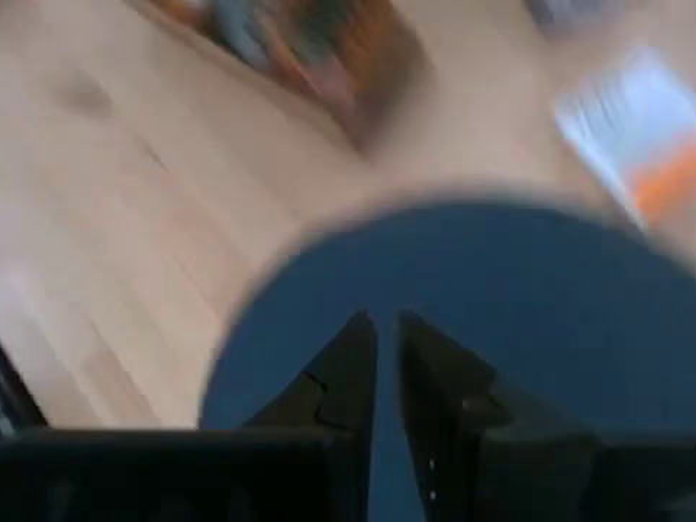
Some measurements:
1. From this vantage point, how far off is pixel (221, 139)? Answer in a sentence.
From where the picture was taken, pixel (221, 139) is about 37.5 centimeters away.
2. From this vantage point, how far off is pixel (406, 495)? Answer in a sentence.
From where the picture was taken, pixel (406, 495) is about 30.5 centimeters away.
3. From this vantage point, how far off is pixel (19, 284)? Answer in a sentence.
From where the picture was taken, pixel (19, 284) is about 42.9 centimeters away.
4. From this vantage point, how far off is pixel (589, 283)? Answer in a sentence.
From where the picture was taken, pixel (589, 283) is about 28.3 centimeters away.
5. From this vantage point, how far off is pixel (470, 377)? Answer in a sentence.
From where the picture was taken, pixel (470, 377) is about 7.3 centimeters away.
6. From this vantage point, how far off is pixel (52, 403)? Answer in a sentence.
From where the picture was taken, pixel (52, 403) is about 40.6 centimeters away.
